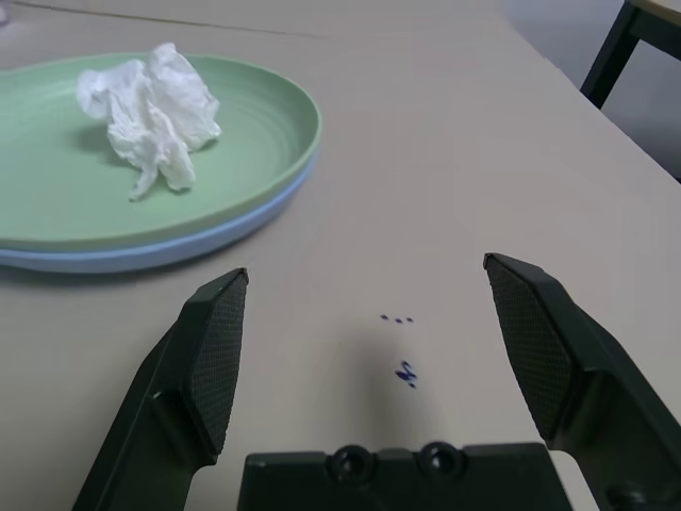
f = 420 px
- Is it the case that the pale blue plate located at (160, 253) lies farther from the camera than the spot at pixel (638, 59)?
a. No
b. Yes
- a. No
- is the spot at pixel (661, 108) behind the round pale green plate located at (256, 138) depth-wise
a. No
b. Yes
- b. Yes
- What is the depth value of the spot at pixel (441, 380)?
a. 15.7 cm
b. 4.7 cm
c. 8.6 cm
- a. 15.7 cm
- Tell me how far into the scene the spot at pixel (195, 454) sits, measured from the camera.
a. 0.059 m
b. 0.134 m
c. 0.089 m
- c. 0.089 m
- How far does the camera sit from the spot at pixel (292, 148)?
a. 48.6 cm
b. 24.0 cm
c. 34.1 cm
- b. 24.0 cm
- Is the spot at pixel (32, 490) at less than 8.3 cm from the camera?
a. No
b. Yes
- a. No
